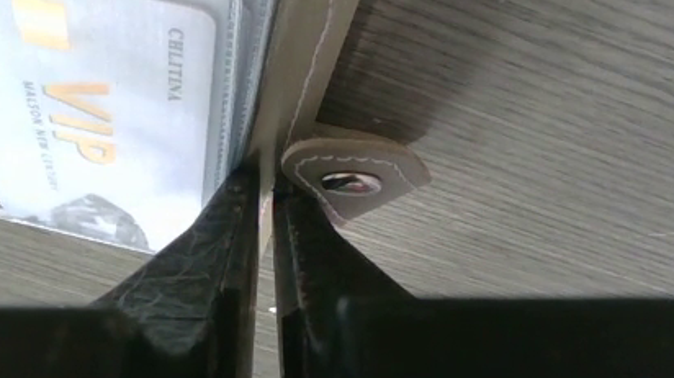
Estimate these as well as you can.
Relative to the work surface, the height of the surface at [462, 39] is 0 inches.
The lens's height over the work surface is 3 inches.
